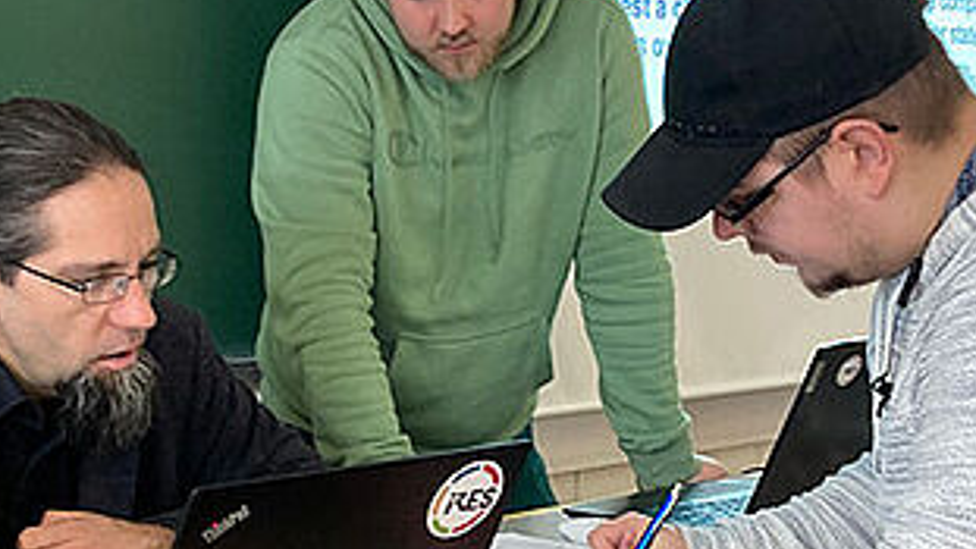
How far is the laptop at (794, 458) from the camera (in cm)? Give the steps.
Opposite edges: (582, 518), (864, 340)
Actual size ~ 34.4 cm
Apparent size = sqrt((864 - 582)**2 + (518 - 340)**2) = 333 px
Focal length ~ 1890 px
Distance = focal length * actual size / apparent size = 1890 * 34.4 / 333 = 195.2 cm
